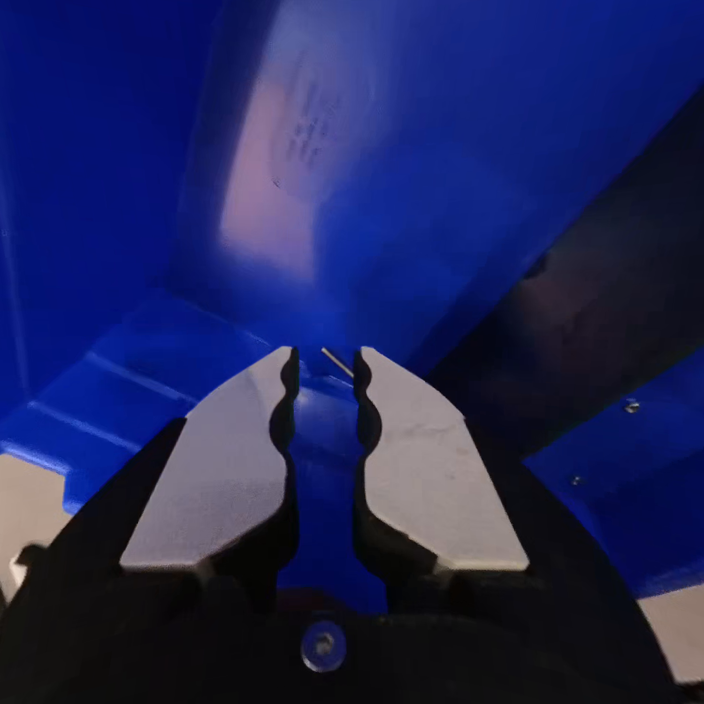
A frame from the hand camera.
The picture puts the thin screw located at column 337, row 362 at a depth of 18.5 cm.
The blue bin located at column 95, row 371 sits 13.6 cm from the camera.
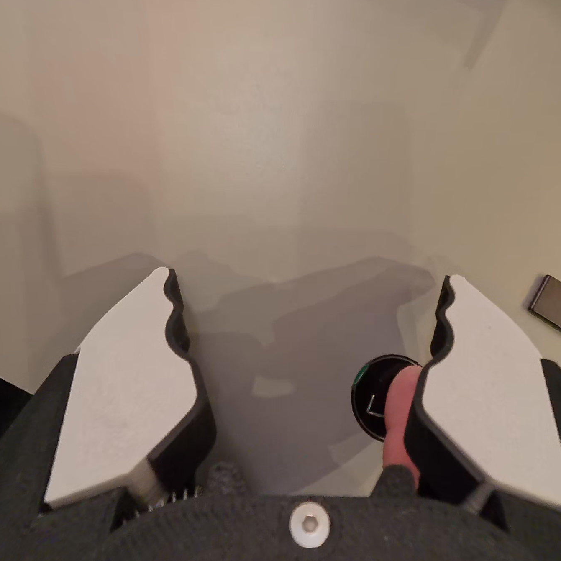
The picture puts the surface at column 234, row 480 at a depth of 5.9 cm.
The surface at column 383, row 324 sits 13.5 cm from the camera.
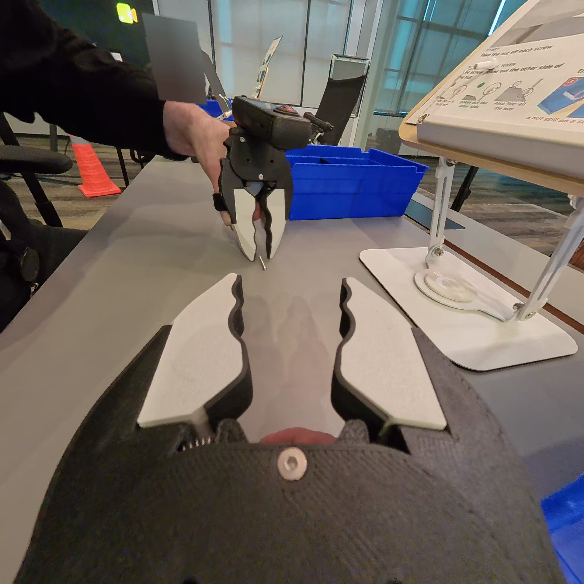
The picture puts the tilted instruction board located at column 505, row 104 at a depth of 23.2 cm.
The surface at column 335, row 281 sits 32.5 cm from the camera.
